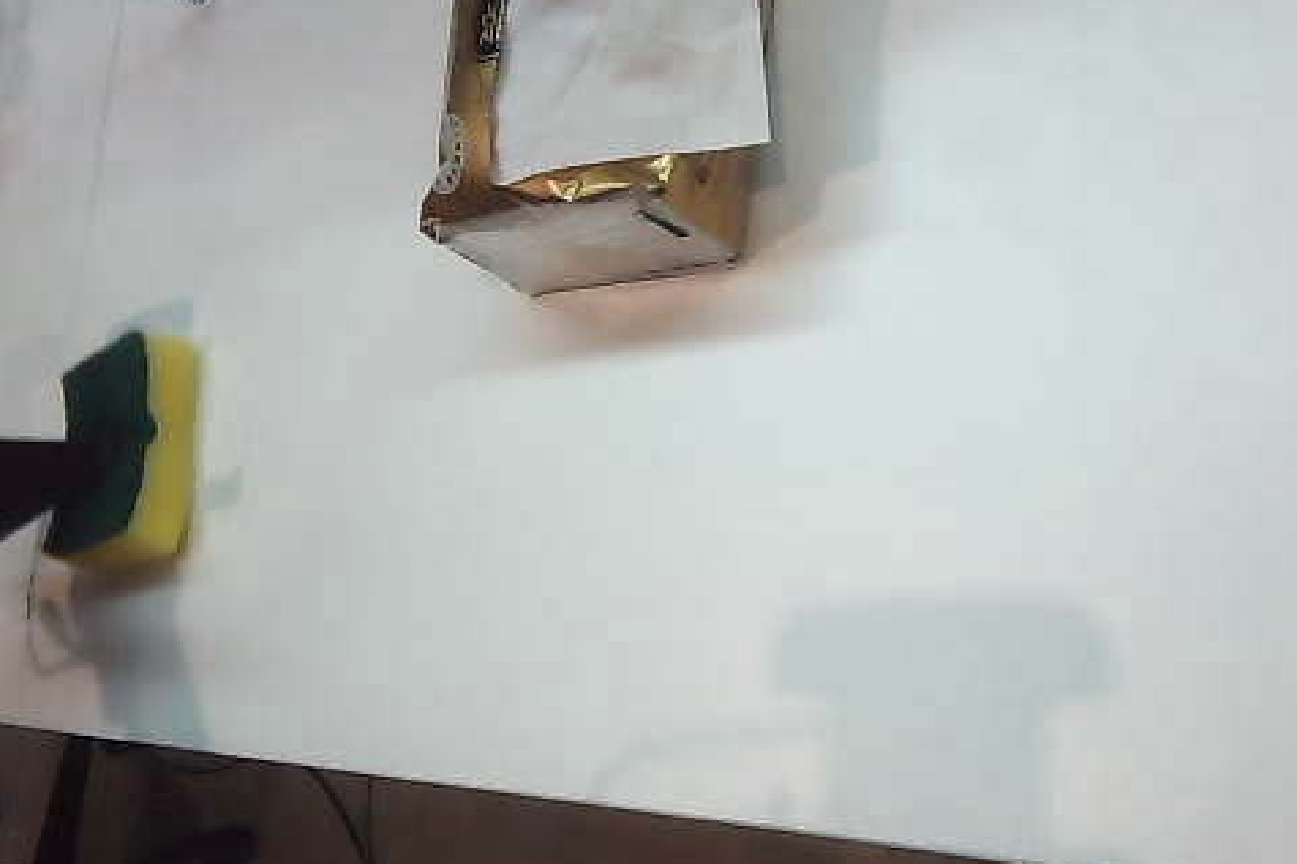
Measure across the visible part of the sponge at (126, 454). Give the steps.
Physical size ≈ 10.9 cm
Opposite edges: (113, 568), (140, 332)
Size in pixels = sqrt((140 - 113)^2 + (568 - 332)^2) = 238 px
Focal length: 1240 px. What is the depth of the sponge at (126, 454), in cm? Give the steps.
Distance = focal length * physical size / size in pixels = 1240 * 10.9 / 238 = 56.8 cm
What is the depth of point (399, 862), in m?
1.723
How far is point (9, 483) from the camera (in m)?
0.550
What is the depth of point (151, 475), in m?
0.559
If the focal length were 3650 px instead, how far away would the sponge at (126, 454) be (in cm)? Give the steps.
Distance = focal length * physical size / size in pixels = 3650 * 10.9 / 238 = 167.2 cm
